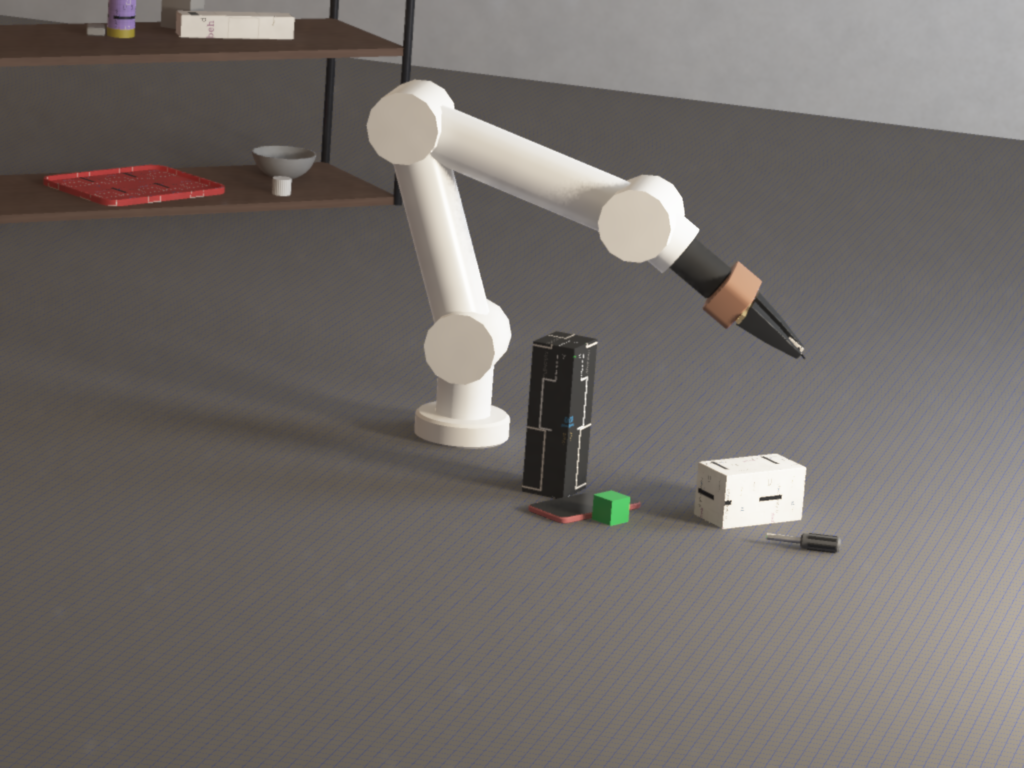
Judging by the image, how wide do you think the box at (749, 491) is? Round it.
Answer: 0.1m.
How far is the phone at (571, 507) from me, looking through this camera?
1. 3.1m 2. 8.1m 3. 5.0m
Answer: 3.
